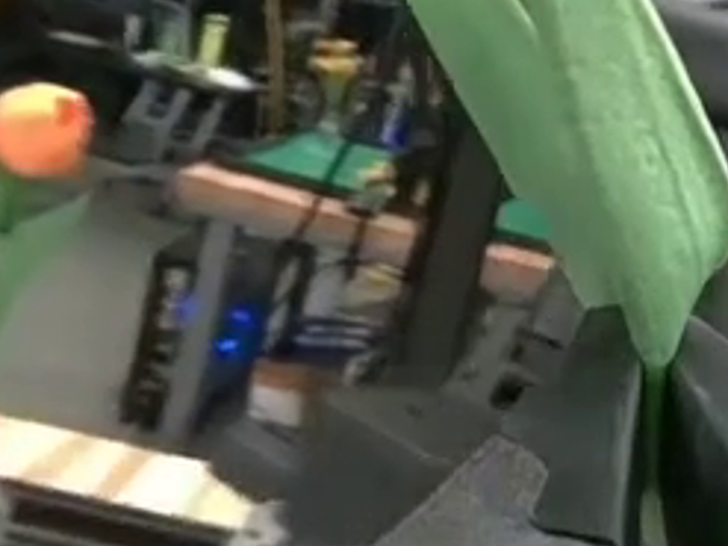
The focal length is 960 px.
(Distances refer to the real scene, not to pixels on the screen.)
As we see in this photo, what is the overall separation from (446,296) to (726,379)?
463 millimetres

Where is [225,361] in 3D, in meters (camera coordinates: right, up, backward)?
(-0.291, -0.191, -2.231)

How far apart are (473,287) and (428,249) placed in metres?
0.033

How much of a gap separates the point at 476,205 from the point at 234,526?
11.49 inches

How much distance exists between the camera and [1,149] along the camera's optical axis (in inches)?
15.94

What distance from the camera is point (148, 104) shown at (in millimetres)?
3970

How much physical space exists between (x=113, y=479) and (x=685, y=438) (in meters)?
0.682

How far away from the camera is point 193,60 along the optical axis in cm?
387.3

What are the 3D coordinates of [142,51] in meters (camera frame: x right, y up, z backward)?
(-0.827, 0.855, -3.845)

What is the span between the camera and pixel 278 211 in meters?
1.863

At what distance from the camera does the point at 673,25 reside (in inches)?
10.73

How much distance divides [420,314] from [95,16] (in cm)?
358.3

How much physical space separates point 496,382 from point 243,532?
442 mm

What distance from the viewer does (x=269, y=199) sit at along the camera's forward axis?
1.859m

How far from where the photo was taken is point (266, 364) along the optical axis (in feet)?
8.444

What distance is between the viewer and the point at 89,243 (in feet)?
13.152

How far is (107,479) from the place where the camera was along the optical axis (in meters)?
0.721

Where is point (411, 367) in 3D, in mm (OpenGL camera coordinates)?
(29, -54, -561)
